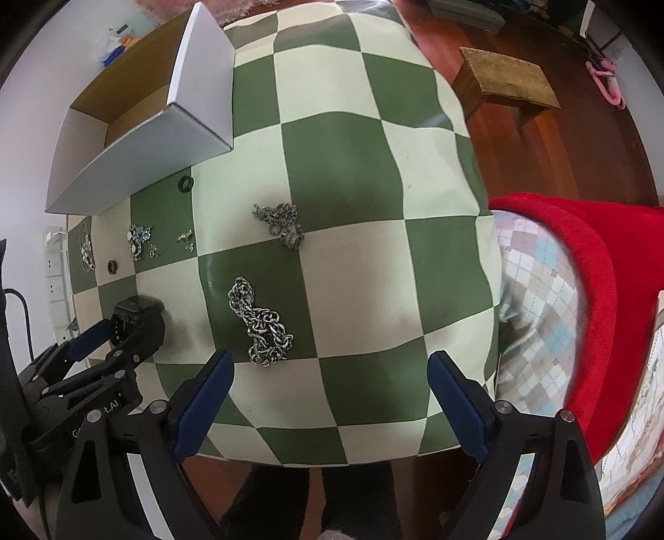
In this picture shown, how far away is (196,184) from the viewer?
16.0 cm

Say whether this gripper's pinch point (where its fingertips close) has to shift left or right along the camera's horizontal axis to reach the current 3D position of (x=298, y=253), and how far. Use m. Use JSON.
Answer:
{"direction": "left", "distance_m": 0.021}

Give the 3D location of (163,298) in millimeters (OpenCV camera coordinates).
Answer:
(-132, 13, 172)

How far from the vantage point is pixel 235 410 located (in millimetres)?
188

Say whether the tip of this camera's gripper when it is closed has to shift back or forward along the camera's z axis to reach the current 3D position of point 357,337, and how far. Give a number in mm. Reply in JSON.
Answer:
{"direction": "forward", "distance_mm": 30}

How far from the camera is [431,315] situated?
0.17 metres

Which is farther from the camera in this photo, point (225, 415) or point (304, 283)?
point (225, 415)

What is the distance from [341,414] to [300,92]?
244 millimetres

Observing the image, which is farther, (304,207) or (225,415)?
(225,415)

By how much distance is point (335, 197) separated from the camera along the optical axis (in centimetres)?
15.1

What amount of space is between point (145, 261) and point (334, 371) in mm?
174

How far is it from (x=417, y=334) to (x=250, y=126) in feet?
0.61

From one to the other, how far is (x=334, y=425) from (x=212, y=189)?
0.677 feet

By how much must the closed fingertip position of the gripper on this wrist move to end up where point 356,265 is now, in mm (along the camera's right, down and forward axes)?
(15, -47, 26)

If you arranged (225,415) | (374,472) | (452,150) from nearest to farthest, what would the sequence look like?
(452,150)
(225,415)
(374,472)

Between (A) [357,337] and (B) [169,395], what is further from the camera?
(B) [169,395]

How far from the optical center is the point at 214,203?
159mm

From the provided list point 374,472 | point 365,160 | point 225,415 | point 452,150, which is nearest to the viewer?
point 365,160

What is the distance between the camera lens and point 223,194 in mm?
158

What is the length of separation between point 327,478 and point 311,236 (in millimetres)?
492

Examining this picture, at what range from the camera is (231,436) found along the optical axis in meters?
0.21

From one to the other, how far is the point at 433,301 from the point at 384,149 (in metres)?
0.11

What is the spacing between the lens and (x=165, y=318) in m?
0.17

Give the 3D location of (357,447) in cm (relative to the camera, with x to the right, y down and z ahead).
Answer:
(2.6, 15.7, 20.6)

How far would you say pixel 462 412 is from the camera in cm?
7.5

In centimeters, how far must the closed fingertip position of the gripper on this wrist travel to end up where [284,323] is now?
4.6

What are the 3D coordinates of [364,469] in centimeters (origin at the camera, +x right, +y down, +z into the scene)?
(6.7, 36.9, 40.4)
